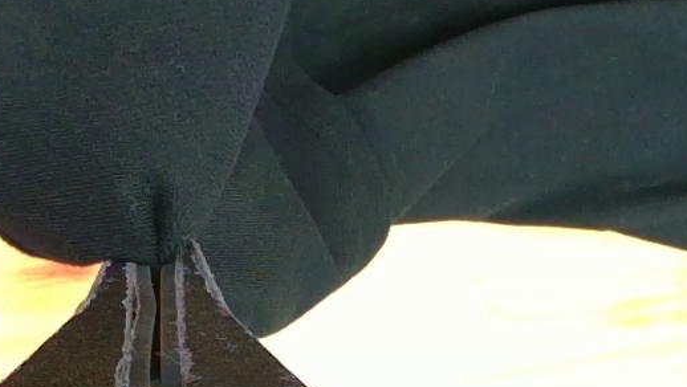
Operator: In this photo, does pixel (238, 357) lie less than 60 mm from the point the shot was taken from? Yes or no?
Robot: no
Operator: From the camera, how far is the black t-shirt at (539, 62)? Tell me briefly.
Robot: The camera is 364 mm from the black t-shirt at (539, 62).
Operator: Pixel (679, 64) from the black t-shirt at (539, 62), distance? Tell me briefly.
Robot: Looks like 65 mm.
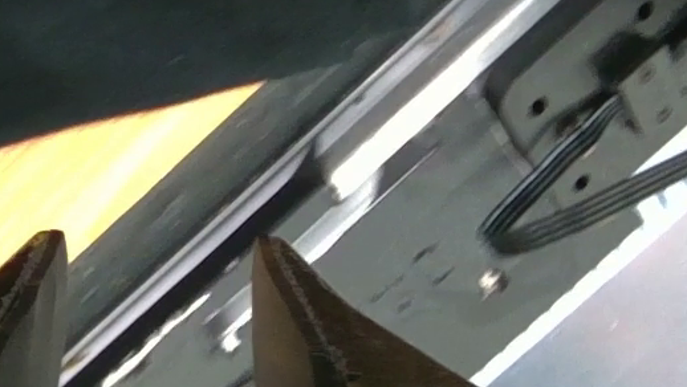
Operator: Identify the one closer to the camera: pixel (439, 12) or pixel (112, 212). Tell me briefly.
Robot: Pixel (112, 212) is the nearer one.
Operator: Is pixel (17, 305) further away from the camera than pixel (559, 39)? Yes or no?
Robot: no
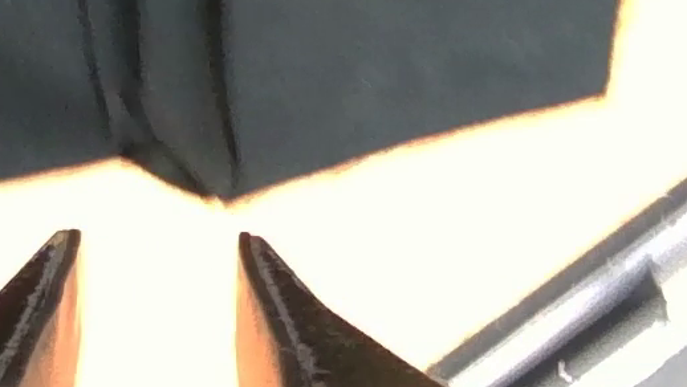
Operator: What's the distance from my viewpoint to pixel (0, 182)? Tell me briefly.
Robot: About 171 mm.
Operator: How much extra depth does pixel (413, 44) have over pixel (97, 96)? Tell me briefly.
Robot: My estimate is 31 mm.
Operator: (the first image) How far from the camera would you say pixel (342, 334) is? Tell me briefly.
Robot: Somewhere near 381 mm.
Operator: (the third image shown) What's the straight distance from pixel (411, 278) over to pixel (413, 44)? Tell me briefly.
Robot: roughly 66 mm
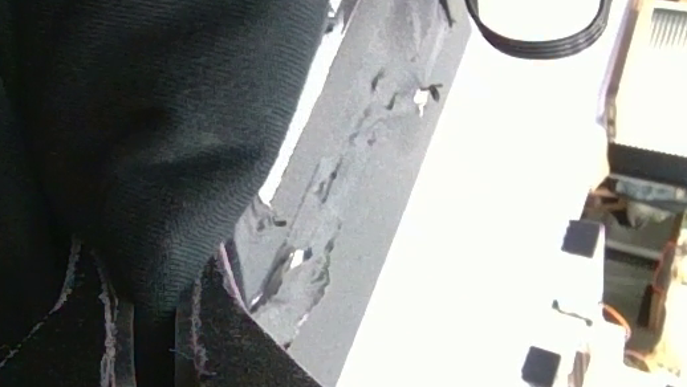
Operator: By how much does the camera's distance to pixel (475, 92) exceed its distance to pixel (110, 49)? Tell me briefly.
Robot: Around 258 mm deeper.
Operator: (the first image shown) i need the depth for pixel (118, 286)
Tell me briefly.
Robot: About 112 mm from the camera.
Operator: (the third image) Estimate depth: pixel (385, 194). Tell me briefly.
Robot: Roughly 219 mm from the viewpoint.
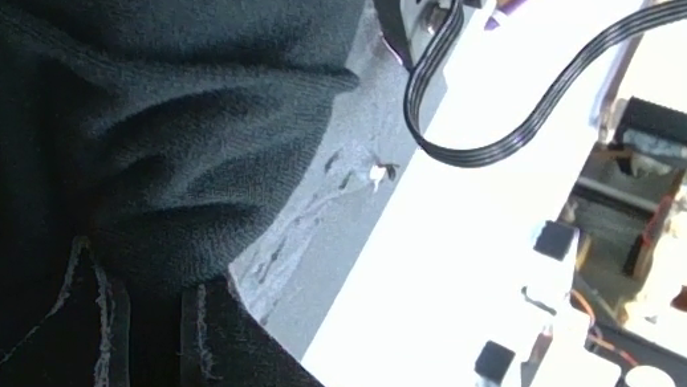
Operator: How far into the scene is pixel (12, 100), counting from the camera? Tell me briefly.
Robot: That's 115 mm.
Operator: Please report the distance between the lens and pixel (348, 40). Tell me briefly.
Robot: About 137 mm from the camera.
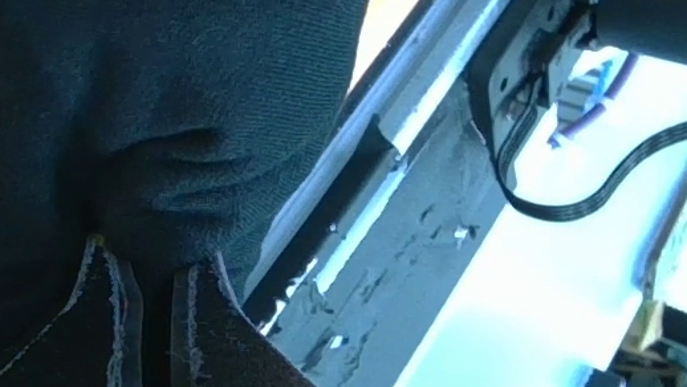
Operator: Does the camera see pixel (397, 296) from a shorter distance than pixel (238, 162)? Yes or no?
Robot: no
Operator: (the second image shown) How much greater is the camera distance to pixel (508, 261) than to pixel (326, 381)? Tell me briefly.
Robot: I'd say 212 mm.
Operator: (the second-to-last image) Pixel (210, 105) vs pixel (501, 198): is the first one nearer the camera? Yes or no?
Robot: yes
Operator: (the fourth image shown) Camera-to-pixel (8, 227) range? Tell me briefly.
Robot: 132 mm or so.
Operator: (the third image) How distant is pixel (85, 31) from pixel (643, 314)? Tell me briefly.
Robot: ~198 mm
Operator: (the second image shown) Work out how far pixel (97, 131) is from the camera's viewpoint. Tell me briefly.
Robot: Roughly 204 mm.
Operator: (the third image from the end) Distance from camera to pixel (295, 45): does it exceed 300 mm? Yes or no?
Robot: no
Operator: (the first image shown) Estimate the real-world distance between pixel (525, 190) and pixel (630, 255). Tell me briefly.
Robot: Estimated: 74 mm.
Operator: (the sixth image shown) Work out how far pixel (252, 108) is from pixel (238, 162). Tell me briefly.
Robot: 9 mm
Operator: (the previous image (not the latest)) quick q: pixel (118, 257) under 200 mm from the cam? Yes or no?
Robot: yes
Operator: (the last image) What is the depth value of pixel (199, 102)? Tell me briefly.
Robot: It's 124 mm away.
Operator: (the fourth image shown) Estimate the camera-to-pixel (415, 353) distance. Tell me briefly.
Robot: It's about 386 mm away.
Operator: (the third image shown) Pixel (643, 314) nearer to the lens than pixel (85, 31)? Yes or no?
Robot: no
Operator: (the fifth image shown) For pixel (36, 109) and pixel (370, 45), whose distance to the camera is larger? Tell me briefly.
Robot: Looks like pixel (370, 45).
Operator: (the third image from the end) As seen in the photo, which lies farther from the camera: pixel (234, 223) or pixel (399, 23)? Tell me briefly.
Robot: Pixel (399, 23), by depth.
